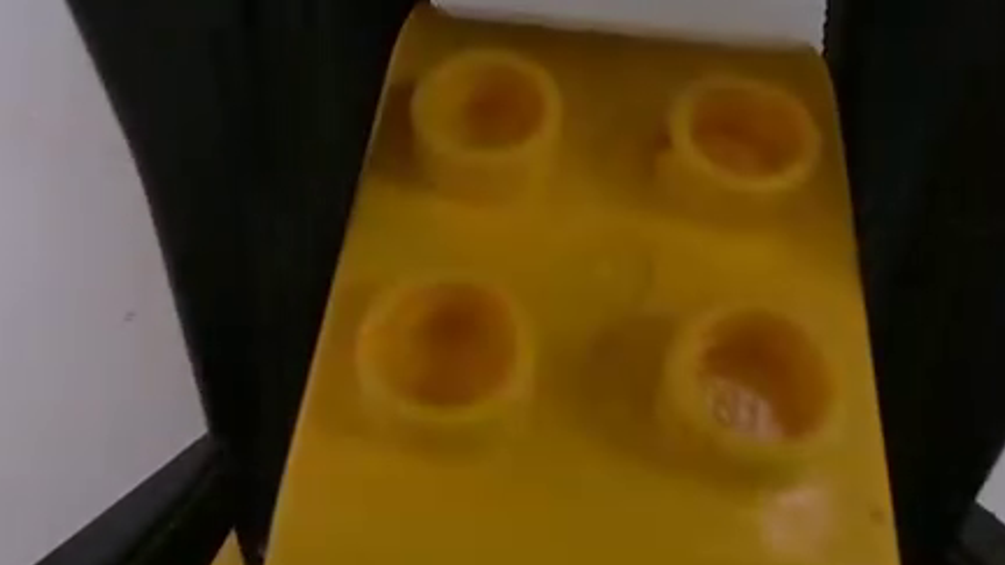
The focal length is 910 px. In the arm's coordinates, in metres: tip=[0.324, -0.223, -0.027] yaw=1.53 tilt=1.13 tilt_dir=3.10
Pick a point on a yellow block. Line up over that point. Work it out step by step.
Yellow block: pixel (615, 375)
Going straight down, the gripper lands at: (536, 477)
Error right in the picture ~ 0.005 m
Error up in the picture ~ -0.010 m, after correcting for the viewing angle (in raw pixels, the point is above the landing spot)
Picture right, in the arm's axes = (cos(yaw), sin(yaw)) = (cos(1.53), sin(1.53)) = (0.041, 0.999)
Picture up, in the arm's axes = (-sin(yaw), cos(yaw)) = (-0.999, 0.041)
Move = error right * picture right + error up * picture up = 0.005 * (0.041, 0.999) + (-0.010) * (-0.999, 0.041) = (0.010, 0.005) m
Goal = tip + move = (0.324, -0.223) + (0.010, 0.005) = (0.334, -0.218) m
Length of the move = sqrt(0.010**2 + 0.005**2) = 0.011 m
Already lined up (within 0.02 m)? 0.011 < 0.02, so yes
